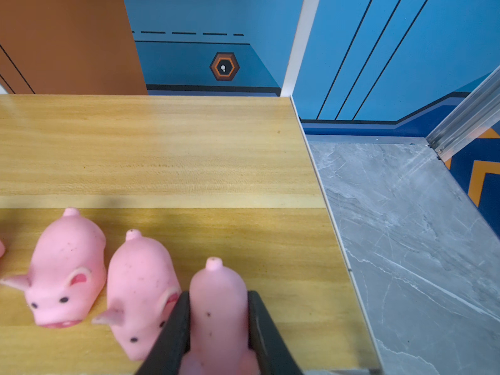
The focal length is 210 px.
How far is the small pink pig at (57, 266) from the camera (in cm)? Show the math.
Physical size ≈ 3.6 cm
Opposite edges: (35, 247), (95, 299)
Size in pixels = sqrt((95 - 35)^2 + (299 - 247)^2) = 79 px
Depth = focal length * physical size / size in pixels = 210 * 3.6 / 79 = 9.6 cm
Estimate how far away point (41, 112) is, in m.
0.187
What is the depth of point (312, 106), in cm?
39.8
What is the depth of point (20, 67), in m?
0.341
